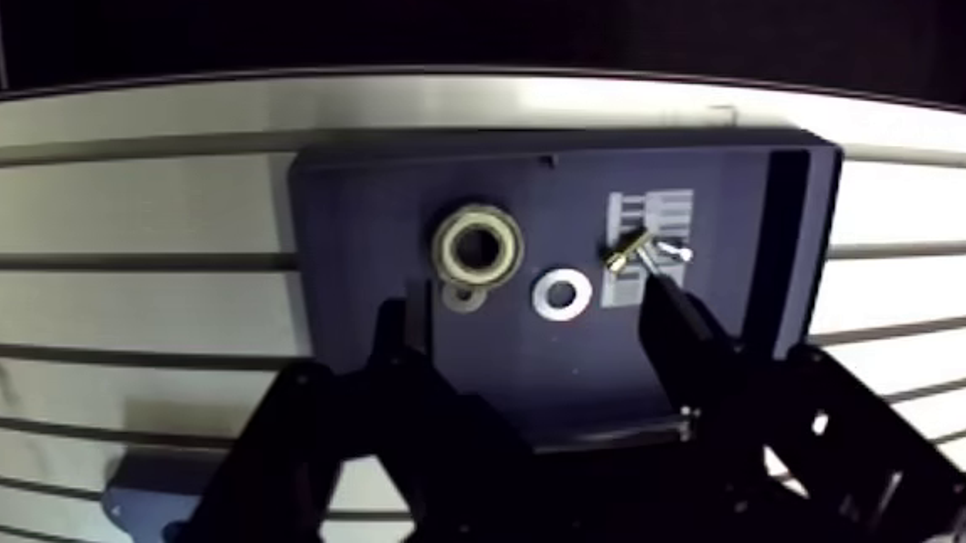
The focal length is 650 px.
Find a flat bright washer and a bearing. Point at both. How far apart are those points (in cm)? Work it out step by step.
Flat bright washer: at (562, 295), depth ≈ 25.8 cm
Bearing: at (478, 244), depth ≈ 24.6 cm
Offset across the image ≈ 4.1 cm
Depth offset = 25.8 - 24.6 = 1.2 cm
Distance = sqrt(offset across the image^2 + depth offset^2) = sqrt(4.1^2 + 1.2^2) = 4.3 cm
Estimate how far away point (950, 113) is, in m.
0.237
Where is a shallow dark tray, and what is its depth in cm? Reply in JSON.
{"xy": [366, 205], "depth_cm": 24.2}
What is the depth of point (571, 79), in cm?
23.1
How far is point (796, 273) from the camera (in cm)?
23.4
